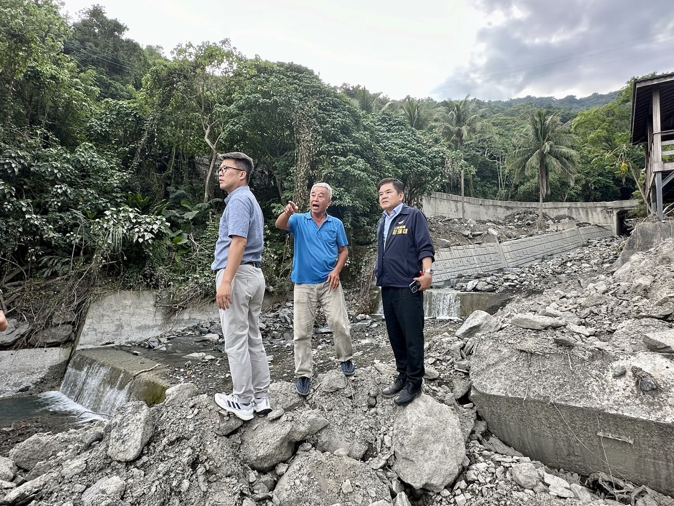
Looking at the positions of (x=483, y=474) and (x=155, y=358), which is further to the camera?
(x=155, y=358)

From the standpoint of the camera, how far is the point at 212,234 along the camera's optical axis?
33.9ft

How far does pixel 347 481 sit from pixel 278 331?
248 inches

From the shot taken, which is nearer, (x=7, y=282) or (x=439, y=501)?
(x=439, y=501)

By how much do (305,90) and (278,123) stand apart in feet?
4.89

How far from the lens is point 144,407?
301 cm

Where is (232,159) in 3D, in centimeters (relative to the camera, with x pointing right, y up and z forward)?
(-80, 72, 277)

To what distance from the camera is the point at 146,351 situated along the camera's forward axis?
7402mm

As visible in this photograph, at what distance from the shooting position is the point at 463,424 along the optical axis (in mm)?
3037

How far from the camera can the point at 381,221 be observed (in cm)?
315

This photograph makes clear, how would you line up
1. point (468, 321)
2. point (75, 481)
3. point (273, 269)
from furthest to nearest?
point (273, 269) → point (468, 321) → point (75, 481)

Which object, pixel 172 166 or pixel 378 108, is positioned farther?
pixel 378 108

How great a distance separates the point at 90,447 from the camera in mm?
2797

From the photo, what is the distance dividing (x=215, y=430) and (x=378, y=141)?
15072 millimetres

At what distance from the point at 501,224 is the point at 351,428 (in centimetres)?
2899

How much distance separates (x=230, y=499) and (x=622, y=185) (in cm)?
3939

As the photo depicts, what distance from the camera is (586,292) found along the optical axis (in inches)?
248

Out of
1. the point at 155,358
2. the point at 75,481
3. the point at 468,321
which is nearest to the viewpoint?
the point at 75,481

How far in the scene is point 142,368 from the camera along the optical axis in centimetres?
592

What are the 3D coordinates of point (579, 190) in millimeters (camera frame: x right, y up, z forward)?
(21133, 5432, 31359)

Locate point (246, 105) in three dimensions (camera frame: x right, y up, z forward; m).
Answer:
(-3.01, 4.90, 11.93)

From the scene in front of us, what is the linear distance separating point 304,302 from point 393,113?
2799cm

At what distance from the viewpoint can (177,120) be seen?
12812 mm
